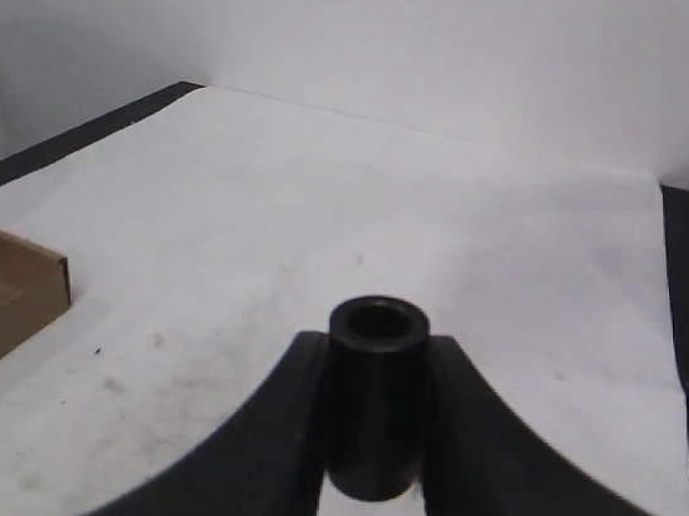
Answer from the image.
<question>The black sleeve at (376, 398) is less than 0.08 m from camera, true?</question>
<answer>No.</answer>
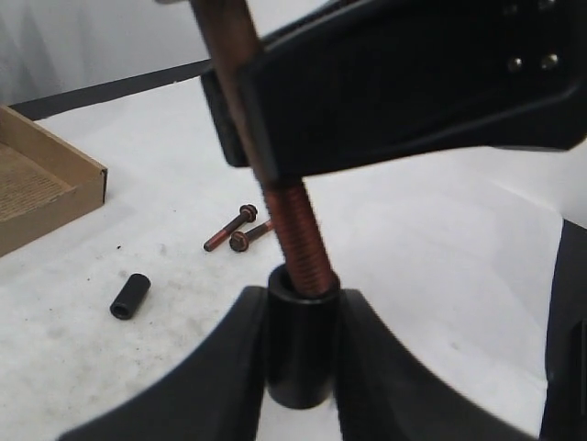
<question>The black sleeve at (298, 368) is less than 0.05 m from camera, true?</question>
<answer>No.</answer>
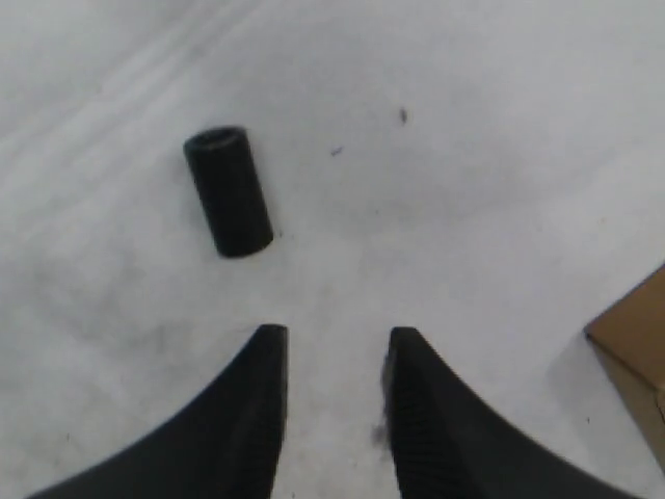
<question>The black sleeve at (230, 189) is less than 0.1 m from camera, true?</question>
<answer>No.</answer>
